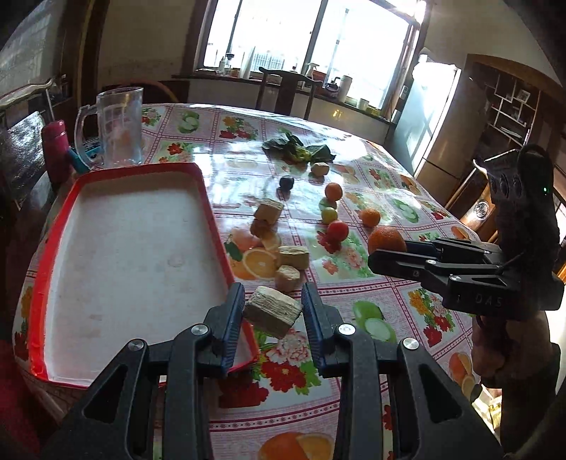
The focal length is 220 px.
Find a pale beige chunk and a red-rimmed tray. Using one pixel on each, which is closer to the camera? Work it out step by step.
Pale beige chunk: pixel (270, 310), depth: about 10.3 cm
Red-rimmed tray: pixel (134, 261), depth: about 20.1 cm
Depths: 10.3 < 20.1
Closer: pale beige chunk
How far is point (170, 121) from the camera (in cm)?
43.2
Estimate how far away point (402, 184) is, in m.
0.54
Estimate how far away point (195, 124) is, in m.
0.45
